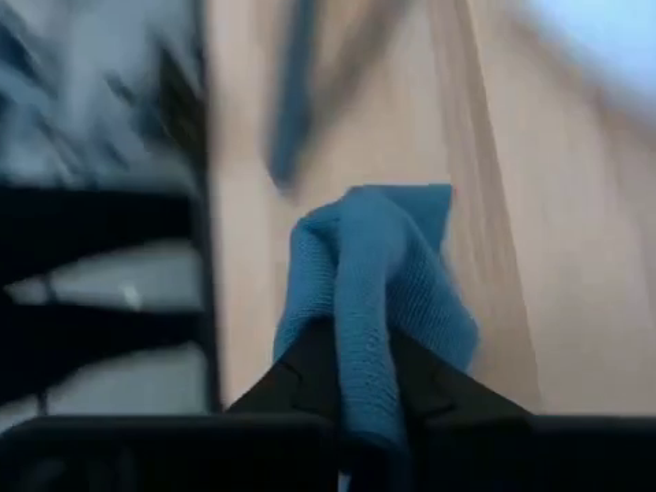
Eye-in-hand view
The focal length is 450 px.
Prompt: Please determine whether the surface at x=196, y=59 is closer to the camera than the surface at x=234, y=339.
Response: No

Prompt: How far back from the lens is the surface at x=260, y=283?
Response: 28.8 cm

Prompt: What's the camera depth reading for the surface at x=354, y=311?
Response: 8.7 cm

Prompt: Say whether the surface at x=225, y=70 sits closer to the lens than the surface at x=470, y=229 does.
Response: No

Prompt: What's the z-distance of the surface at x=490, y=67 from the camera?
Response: 23.3 cm

